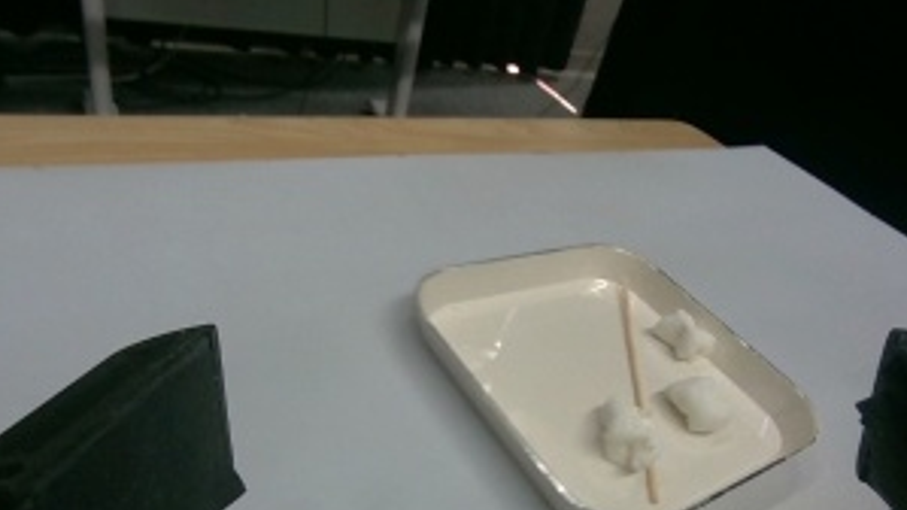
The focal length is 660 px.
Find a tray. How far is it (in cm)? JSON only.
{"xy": [523, 323], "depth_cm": 32.1}
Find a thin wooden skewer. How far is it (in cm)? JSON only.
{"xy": [626, 317], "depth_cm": 34.7}
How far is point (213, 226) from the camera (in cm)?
32.0
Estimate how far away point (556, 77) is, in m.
2.669
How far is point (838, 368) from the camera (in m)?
0.366
